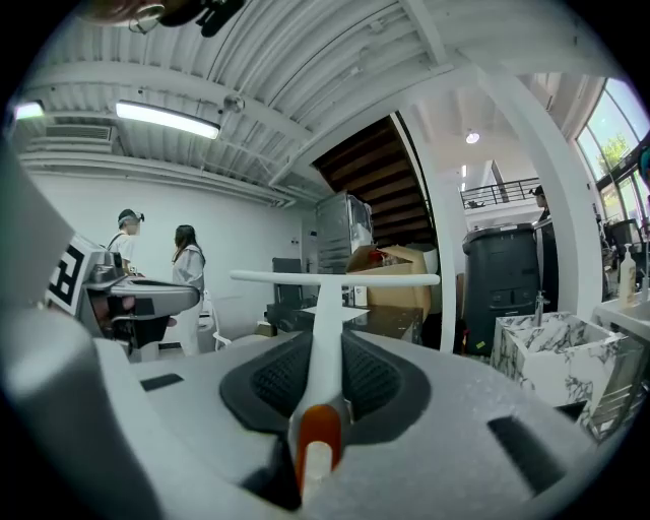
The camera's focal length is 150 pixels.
1. What distance separates the spot at (191, 220) from the camera? (in m) Number only.
1.91
2. Tell me the distance from the viewpoint to the spot at (222, 146). (in m) Number only.
1.65
3. Give me the depth of the spot at (361, 118). (in m) Number only.
1.25
4. As seen in the photo, which lies farther from the camera: the spot at (327, 143) or the spot at (205, 191)?
spot at (205, 191)
